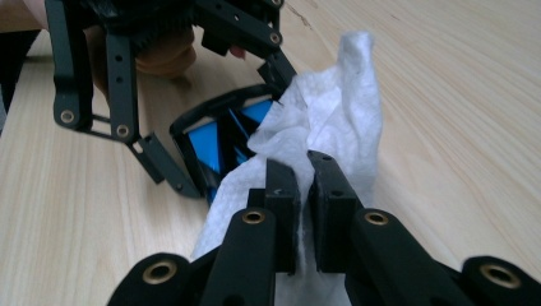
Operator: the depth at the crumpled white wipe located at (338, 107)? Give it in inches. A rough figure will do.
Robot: roughly 4in
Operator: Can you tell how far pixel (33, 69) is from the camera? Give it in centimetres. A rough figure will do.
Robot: roughly 25cm
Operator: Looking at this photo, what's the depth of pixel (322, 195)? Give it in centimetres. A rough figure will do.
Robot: roughly 7cm
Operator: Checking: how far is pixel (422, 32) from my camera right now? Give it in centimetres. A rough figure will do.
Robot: roughly 25cm
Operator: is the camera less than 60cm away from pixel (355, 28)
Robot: yep
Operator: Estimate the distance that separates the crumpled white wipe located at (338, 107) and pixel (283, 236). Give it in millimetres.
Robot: roughly 62mm
